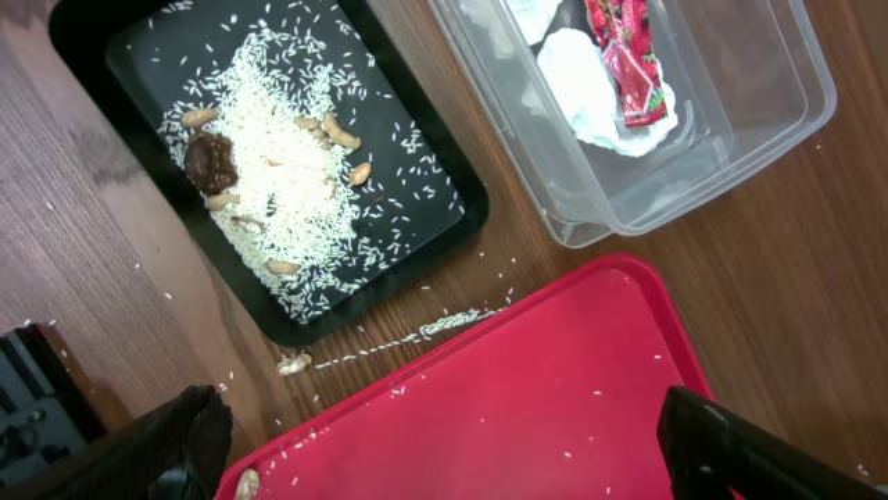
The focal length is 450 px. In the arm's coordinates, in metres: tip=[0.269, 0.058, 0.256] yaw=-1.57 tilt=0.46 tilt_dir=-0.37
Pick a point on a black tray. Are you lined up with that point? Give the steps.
Black tray: at (97, 27)
Where the gripper would land: (385, 283)
Gap right in the picture ≈ -0.198 m
Gap up in the picture ≈ 0.179 m
Picture right, in the arm's axes = (cos(yaw), sin(yaw)) = (cos(-1.57), sin(-1.57)) = (0.001, -1.000)
Picture up, in the arm's axes = (-sin(yaw), cos(yaw)) = (1.000, 0.001)
Move = gap right · picture right + gap up · picture up = -0.198 · (0.001, -1.000) + 0.179 · (1.000, 0.001) = (0.179, 0.198) m
New position = tip + move = (0.269, 0.058) + (0.179, 0.198) = (0.448, 0.256) m
Distance to move = √(0.179² + 0.198²) = 0.267 m
Lined up (within 0.02 m)? 0.267 ≥ 0.02, so no
